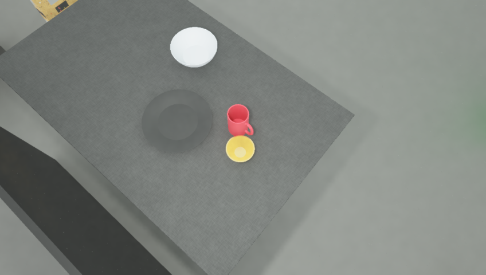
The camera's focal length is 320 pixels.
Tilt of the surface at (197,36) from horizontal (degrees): 55°
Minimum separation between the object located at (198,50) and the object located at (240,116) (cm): 24.4 cm
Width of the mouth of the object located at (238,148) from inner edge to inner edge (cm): 9.6 cm
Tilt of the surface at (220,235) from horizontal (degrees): 0°
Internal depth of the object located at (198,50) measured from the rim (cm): 6.5 cm
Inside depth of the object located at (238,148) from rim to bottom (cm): 4.0 cm
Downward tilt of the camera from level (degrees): 67°
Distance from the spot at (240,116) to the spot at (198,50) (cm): 37.5 cm
